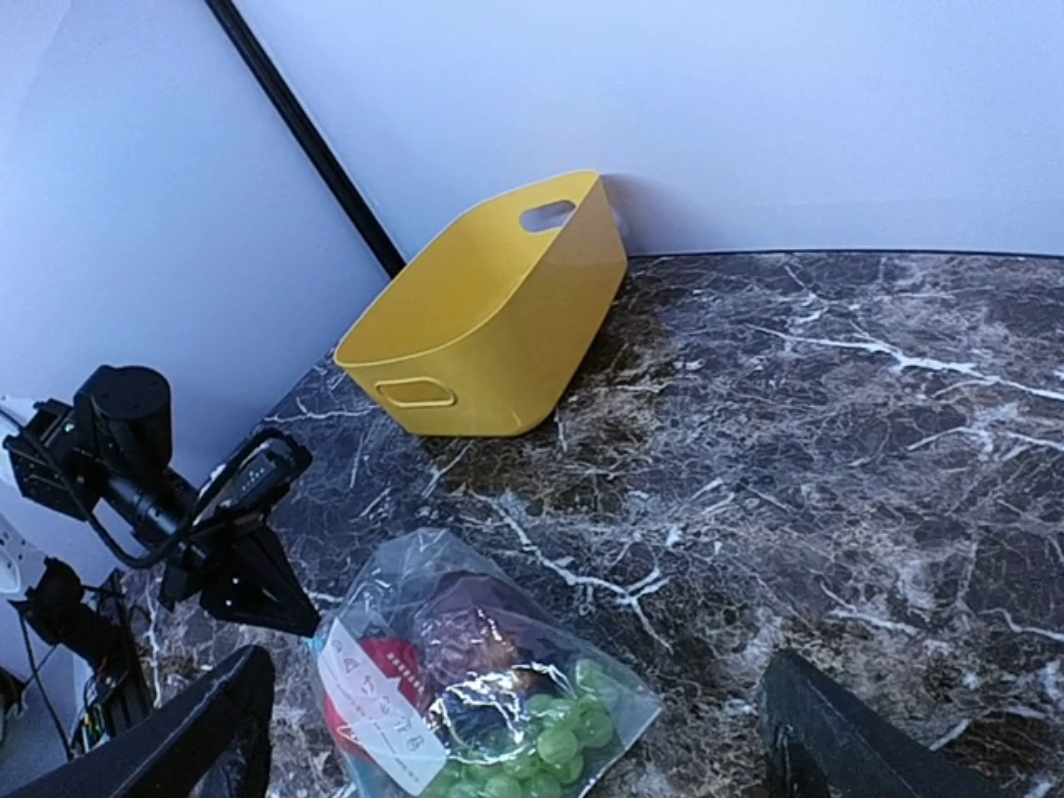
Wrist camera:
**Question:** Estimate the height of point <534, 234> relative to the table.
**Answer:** Its height is 6.0 centimetres.

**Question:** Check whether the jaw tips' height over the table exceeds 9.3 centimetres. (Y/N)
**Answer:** Y

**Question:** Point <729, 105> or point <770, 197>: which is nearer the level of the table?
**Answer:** It's point <770, 197>.

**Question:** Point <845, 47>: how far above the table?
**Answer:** Its height is 18.1 centimetres.

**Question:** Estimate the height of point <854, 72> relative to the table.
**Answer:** It's 15.9 centimetres up.

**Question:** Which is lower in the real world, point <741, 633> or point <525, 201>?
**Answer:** It's point <741, 633>.

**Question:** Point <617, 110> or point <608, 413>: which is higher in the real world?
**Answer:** It's point <617, 110>.

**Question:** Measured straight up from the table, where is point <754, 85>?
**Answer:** It's 16.2 centimetres up.

